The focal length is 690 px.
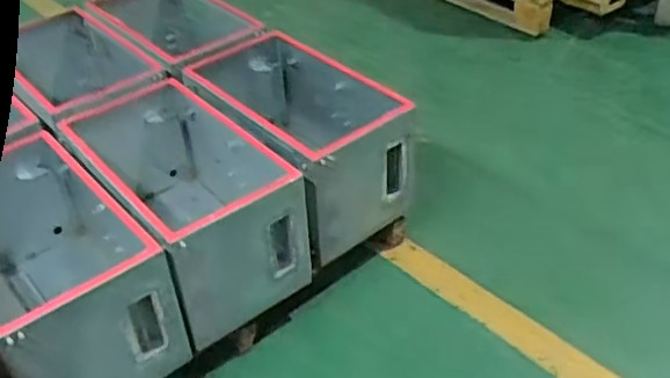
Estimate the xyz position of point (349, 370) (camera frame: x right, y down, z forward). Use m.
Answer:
(0.030, 0.375, 1.424)

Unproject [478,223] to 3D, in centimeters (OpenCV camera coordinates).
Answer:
(35.6, 8.5, 171.2)

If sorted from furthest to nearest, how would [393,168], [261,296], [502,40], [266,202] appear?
[502,40] → [393,168] → [261,296] → [266,202]

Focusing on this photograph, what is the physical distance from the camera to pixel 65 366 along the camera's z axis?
111.4cm

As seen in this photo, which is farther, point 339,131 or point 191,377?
point 339,131

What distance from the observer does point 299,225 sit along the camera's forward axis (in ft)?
4.519

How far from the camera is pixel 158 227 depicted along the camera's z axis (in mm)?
1206

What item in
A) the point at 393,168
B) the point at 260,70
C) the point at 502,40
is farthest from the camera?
the point at 502,40

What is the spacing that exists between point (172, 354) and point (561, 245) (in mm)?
988

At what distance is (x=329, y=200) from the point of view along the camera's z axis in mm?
1439

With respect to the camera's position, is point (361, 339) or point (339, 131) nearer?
point (361, 339)

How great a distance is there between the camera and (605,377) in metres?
1.368

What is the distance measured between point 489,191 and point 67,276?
103.7 centimetres

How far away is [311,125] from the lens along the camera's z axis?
182.5cm

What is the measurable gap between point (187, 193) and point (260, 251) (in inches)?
18.07

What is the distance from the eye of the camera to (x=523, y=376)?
1405 millimetres

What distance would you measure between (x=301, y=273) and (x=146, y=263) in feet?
1.248

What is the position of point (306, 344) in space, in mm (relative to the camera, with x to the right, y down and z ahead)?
(-60, 328, 1446)

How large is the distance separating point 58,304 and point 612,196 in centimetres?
134.4

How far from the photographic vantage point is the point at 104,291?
1.115m

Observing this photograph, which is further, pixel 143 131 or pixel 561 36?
pixel 561 36

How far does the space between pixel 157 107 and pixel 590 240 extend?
3.618 ft

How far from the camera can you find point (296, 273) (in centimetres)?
141.1
